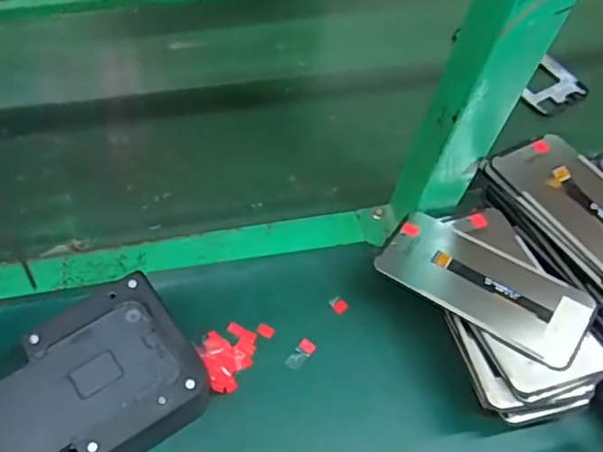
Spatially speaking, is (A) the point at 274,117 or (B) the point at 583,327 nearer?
(B) the point at 583,327

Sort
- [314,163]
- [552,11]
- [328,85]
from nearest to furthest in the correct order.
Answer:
1. [552,11]
2. [314,163]
3. [328,85]

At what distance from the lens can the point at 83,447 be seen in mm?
376

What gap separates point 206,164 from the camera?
59.7cm

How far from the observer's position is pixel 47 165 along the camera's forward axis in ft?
1.906

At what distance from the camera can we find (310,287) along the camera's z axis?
0.526 m

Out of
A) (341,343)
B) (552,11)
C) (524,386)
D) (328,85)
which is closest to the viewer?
(552,11)

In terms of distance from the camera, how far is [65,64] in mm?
675

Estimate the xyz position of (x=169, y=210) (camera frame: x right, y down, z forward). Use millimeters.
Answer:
(-133, -16, 568)

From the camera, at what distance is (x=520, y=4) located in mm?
351

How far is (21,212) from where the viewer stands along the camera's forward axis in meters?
0.551

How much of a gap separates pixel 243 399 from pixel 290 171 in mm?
248

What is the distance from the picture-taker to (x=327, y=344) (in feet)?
1.628

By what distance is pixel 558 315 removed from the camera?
0.454 metres

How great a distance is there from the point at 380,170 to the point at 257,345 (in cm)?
23.8

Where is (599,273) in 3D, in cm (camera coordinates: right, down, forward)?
(22.8, 3.8, 47.2)

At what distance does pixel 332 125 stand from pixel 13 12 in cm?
42.0

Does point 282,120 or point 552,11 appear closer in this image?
point 552,11

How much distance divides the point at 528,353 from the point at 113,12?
618 mm

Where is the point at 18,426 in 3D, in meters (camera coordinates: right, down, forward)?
(-0.197, 0.139, 0.379)

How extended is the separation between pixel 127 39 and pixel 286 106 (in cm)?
22.5

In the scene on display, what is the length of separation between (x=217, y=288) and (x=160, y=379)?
4.62 inches

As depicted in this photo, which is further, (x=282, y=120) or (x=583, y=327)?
(x=282, y=120)
